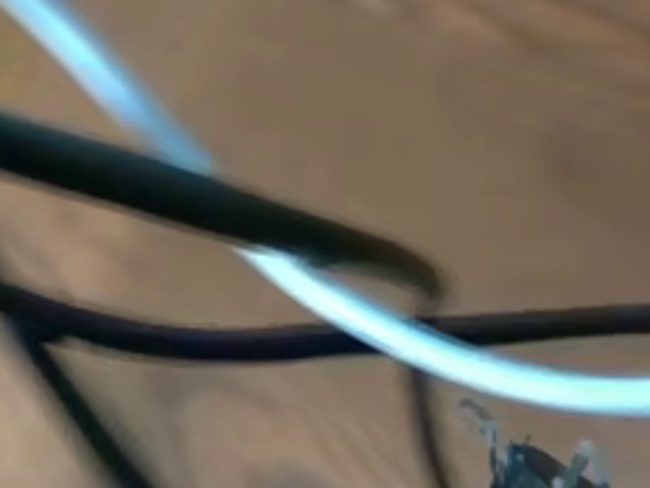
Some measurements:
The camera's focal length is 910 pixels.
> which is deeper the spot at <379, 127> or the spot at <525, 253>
spot at <379, 127>
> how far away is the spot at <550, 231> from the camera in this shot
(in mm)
345
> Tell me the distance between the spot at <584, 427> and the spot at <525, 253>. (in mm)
66
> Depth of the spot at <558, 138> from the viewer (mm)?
355
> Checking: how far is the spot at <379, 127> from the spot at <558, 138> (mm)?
92
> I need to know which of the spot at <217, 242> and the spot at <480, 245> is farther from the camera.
spot at <217, 242>
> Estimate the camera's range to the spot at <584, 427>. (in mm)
313
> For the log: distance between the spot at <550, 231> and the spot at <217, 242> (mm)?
193
